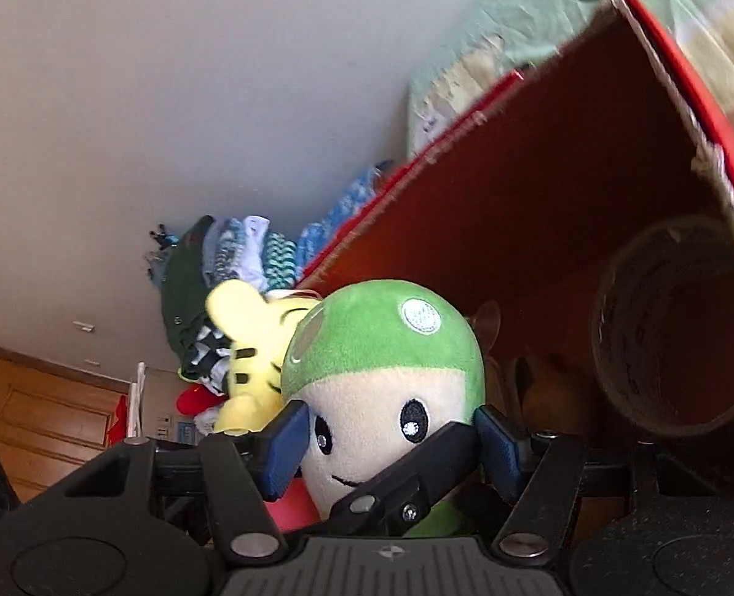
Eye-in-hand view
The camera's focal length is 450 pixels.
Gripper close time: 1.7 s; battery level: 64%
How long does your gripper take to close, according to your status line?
1.7 s
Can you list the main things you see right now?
I see some plush toys, a red cardboard box with a round roll in it, hanging clothes, pale green fabric and a wooden door.
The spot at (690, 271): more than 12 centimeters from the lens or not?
Yes.
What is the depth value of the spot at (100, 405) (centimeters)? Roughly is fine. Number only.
219
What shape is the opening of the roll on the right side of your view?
Round
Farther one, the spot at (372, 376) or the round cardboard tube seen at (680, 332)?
round cardboard tube seen at (680, 332)
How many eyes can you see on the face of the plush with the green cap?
Two eyes
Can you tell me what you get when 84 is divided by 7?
84 divided by 7 is 12.
